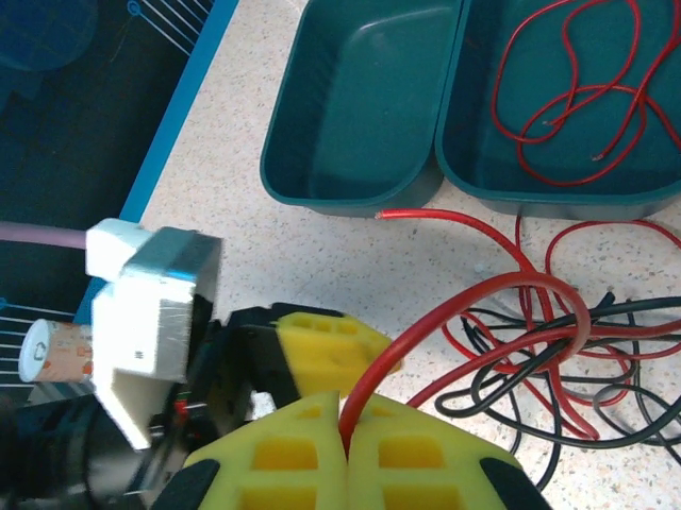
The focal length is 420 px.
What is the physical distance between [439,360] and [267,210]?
0.797ft

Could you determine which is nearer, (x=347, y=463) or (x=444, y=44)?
(x=347, y=463)

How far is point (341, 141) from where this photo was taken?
42.0 centimetres

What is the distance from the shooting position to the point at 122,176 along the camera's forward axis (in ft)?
1.99

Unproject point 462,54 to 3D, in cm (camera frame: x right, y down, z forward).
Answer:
(9.0, -15.3, 31.0)

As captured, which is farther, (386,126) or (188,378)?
(386,126)

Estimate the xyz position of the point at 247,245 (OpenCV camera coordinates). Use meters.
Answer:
(-0.102, -0.014, 0.452)

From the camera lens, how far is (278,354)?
20.6 cm

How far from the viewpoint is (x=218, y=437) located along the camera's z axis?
163 millimetres

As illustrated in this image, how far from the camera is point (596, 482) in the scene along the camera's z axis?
0.25 metres

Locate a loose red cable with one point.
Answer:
(575, 96)

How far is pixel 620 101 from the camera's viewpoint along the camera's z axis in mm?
300

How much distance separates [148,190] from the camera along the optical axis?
590 millimetres

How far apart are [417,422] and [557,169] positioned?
294 mm

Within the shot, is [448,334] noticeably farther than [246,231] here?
No

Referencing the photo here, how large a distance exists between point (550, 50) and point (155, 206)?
19.08 inches

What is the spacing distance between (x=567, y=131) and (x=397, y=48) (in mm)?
193

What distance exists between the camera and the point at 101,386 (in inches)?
5.56

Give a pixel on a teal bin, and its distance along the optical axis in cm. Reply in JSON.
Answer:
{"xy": [458, 159], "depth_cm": 31.4}
